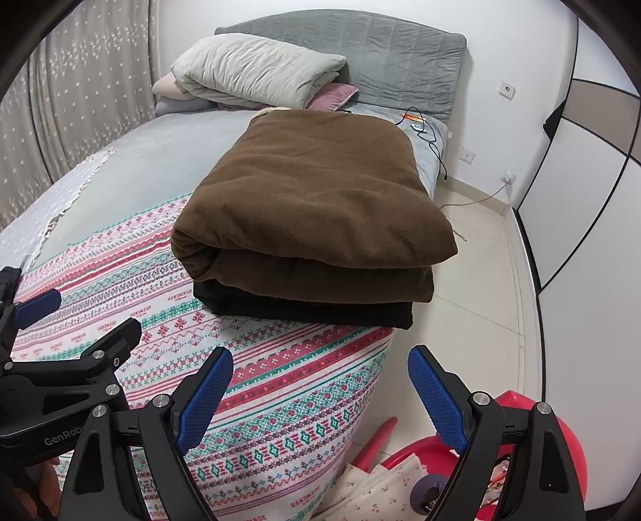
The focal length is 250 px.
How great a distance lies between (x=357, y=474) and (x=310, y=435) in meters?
0.14

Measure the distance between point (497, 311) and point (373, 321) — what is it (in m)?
0.84

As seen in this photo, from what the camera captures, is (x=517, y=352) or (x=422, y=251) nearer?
(x=422, y=251)

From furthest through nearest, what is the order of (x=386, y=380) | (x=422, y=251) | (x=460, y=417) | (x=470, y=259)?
(x=470, y=259) → (x=386, y=380) → (x=422, y=251) → (x=460, y=417)

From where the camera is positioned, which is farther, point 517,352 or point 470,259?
point 470,259

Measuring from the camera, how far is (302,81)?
2.390 ft

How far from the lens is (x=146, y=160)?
591mm

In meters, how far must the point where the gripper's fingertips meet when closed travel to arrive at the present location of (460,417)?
0.08

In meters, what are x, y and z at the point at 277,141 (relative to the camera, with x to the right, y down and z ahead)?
(-0.052, -0.170, 0.266)

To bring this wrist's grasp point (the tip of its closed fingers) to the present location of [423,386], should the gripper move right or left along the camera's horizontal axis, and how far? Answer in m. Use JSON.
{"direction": "right", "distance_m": 0.043}

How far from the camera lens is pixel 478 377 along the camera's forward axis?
0.64 meters

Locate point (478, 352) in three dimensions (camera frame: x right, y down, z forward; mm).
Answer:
(534, 238, 695)

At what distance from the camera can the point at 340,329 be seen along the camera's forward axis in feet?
0.91

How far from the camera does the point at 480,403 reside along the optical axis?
2.61 inches

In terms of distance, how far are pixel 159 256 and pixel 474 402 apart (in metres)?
0.39

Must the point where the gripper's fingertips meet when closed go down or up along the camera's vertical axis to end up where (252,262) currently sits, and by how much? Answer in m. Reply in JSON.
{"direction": "up", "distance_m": 0.053}

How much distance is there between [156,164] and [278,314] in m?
0.66

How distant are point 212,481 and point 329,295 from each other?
0.694 feet

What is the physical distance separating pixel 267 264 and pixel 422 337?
656 mm

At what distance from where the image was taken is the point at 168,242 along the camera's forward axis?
0.33 m

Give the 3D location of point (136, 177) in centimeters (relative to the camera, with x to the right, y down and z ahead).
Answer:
(-52.8, -29.9, 52.1)

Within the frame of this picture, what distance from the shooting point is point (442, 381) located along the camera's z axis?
0.268 feet

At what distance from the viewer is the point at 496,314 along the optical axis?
2.608ft

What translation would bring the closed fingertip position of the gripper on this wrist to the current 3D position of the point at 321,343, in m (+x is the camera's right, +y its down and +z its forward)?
(-0.001, 0.030, 0.135)

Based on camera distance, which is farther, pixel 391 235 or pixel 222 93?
pixel 222 93

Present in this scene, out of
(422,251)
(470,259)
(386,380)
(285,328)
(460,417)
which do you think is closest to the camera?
(460,417)

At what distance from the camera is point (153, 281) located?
284 mm
